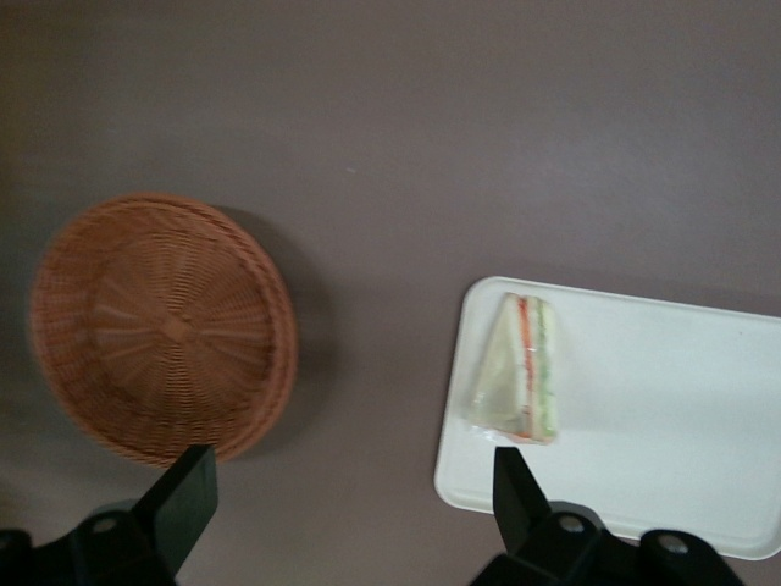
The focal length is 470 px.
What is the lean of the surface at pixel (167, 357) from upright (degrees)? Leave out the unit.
89
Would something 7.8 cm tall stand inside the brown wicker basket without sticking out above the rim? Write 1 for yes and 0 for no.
0
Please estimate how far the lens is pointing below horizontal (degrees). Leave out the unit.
79
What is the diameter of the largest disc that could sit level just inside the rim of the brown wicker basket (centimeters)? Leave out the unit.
26.4
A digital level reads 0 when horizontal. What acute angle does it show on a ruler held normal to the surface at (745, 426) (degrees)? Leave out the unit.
90
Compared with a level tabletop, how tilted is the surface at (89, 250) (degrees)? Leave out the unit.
55
